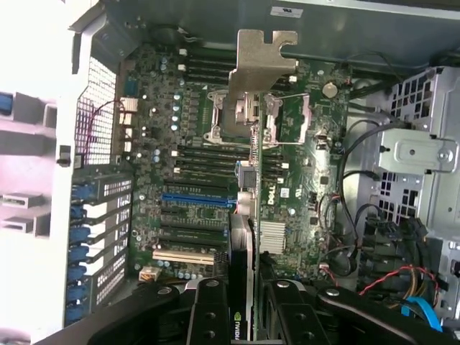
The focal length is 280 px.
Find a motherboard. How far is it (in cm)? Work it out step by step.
Location: (187, 154)
Opposite edges: (124, 156), (336, 178)
Size in pixels = √((336 − 124)² + (178 − 156)²) = 213 px
True size ≈ 29.3 cm
Depth = focal length × true size ÷ size in pixels = 280 × 29.3 ÷ 213 = 38.5 cm
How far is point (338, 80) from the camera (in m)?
0.38
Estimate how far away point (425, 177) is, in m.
0.31
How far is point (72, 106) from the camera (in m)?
0.24
